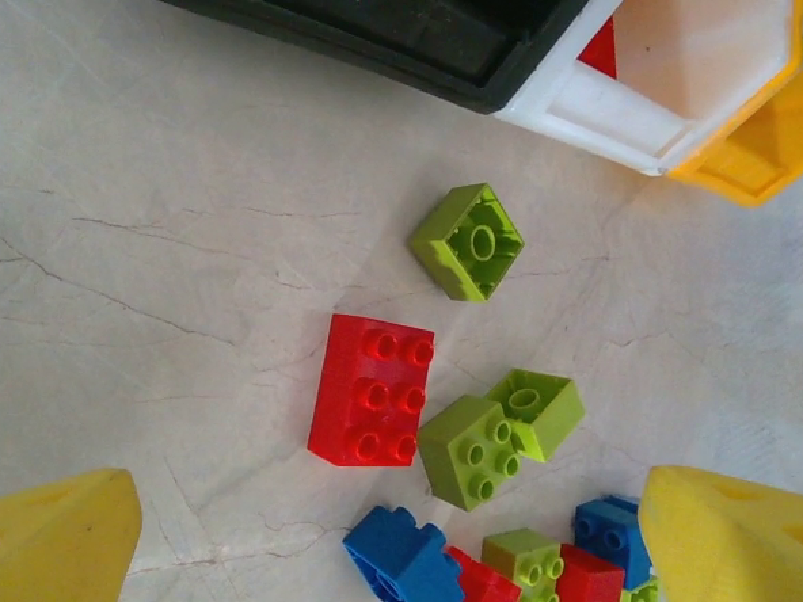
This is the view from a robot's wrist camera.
Judging by the photo, is the red brick seen at column 372, row 391 more to the left or more to the right than the white bin seen at column 596, row 103?
left
The blue brick seen at column 399, row 562 doesn't move. Which way, right or left, does the white bin seen at column 596, row 103 need to travel in the image to reach it?
left
If the white bin seen at column 596, row 103 were picked up and set down at the black bin seen at column 364, row 22, which way would it have moved across the image: left or right?
left
Determine whether the gripper fingers lie to the left or right of the upturned lime brick seen at column 469, row 243 in image coordinates.
left
Tell me whether the white bin seen at column 596, row 103 needs to go down or up in the image to reach the red brick seen at column 372, row 391.
down
Which direction on screen, down or up, brings the black bin seen at column 364, row 22 to the blue brick seen at column 399, row 562?
down
